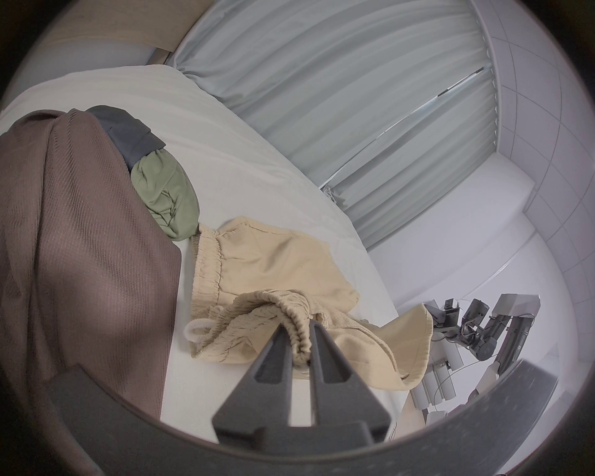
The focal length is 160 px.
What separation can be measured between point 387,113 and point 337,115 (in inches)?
16.63

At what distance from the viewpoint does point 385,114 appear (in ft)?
3.048

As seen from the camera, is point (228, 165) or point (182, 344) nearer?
point (182, 344)

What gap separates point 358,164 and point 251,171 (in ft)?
3.631

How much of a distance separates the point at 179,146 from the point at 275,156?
66.1 centimetres

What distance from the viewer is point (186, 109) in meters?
0.360

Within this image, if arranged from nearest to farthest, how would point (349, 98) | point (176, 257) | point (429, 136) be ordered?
point (176, 257) → point (349, 98) → point (429, 136)

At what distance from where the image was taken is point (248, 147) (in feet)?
1.916

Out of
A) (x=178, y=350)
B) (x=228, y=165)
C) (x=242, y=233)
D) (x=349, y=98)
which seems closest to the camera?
(x=178, y=350)

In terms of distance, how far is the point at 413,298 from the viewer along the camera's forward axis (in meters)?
1.852

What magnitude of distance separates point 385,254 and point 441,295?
1.016 m

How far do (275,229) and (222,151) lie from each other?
274mm

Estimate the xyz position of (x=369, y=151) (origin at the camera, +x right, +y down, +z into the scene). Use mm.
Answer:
(591, -717, 1158)

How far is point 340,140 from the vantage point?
107.7 centimetres

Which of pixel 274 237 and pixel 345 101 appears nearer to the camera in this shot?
pixel 274 237

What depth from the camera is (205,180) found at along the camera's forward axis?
0.921ft

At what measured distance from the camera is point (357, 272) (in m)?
0.708

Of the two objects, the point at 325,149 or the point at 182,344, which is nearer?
the point at 182,344

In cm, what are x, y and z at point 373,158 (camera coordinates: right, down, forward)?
(66.1, -69.5, 122.9)

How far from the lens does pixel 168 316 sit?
119 millimetres

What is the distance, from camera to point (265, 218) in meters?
0.377

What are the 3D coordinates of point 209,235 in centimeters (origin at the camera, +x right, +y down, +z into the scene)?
(-11.5, -0.3, 19.7)

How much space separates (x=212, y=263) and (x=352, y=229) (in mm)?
1391
